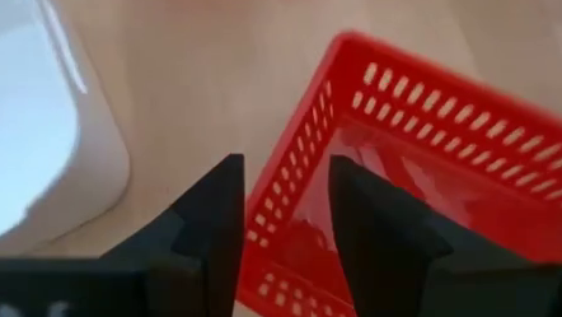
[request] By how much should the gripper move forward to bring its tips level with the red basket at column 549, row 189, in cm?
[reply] 7 centimetres along the approach axis.
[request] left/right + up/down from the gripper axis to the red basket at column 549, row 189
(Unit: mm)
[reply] Shift 128 millimetres right and 44 millimetres down.
